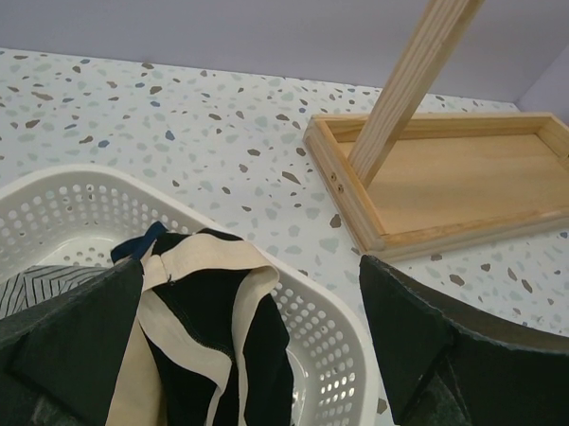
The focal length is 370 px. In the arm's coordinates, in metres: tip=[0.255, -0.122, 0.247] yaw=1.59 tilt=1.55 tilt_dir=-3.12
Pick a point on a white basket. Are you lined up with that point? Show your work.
White basket: at (61, 215)
Where the gripper would land if it went straight down: (218, 356)
Error right in the picture ~ -0.161 m
Error up in the picture ~ 0.151 m
Picture right, in the arm's axes = (cos(yaw), sin(yaw)) = (cos(1.59), sin(1.59)) = (-0.019, 1.000)
Picture up, in the arm's axes = (-sin(yaw), cos(yaw)) = (-1.000, -0.019)
Move = error right * picture right + error up * picture up = -0.161 * (-0.019, 1.000) + 0.151 * (-1.000, -0.019) = (-0.148, -0.164) m
Target = tip + move = (0.255, -0.122) + (-0.148, -0.164) = (0.107, -0.286) m
Distance to move = sqrt((-0.148)**2 + (-0.164)**2) = 0.221 m
Lined up (within 0.02 m)? 0.221 >= 0.02, so no
